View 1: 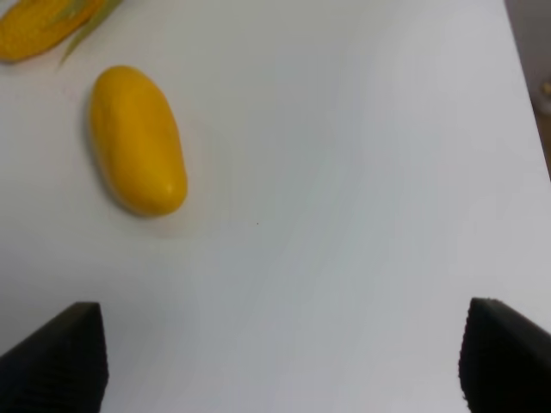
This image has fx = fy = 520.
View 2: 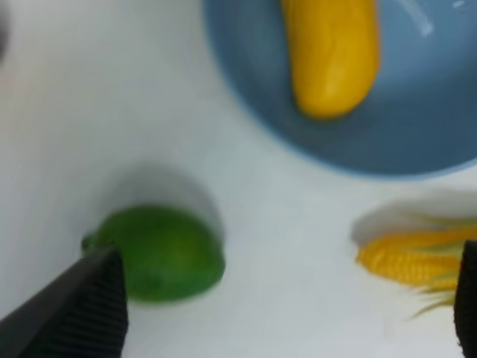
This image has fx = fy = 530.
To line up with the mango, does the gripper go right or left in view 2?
right

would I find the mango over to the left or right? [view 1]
left

